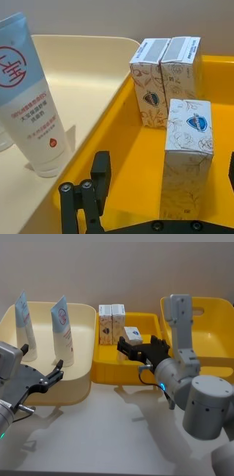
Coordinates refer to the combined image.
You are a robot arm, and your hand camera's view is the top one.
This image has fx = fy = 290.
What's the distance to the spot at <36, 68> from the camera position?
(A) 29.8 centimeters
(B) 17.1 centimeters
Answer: A
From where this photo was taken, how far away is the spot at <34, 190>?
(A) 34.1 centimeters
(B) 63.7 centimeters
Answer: A
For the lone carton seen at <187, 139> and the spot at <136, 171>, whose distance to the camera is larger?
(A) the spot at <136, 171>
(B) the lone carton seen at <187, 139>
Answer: A
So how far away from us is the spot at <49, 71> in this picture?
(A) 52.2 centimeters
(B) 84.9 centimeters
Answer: A
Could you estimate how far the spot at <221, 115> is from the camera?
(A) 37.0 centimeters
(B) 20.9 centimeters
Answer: A
